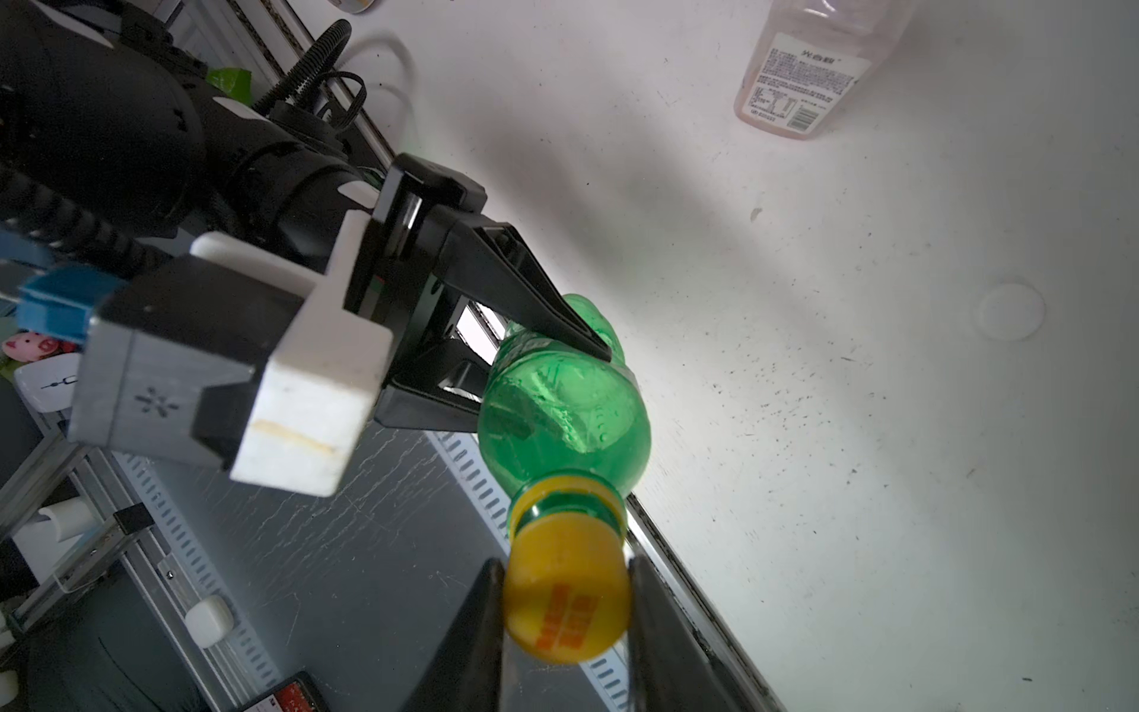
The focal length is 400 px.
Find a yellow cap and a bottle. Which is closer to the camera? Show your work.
Yellow cap: at (567, 594), depth ≈ 8.0 cm
Bottle: at (563, 419), depth ≈ 13.4 cm
Comparison: 8.0 < 13.4
Closer to the camera: yellow cap
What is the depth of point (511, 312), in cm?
15.1
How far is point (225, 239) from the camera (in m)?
0.093
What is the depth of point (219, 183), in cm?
14.7
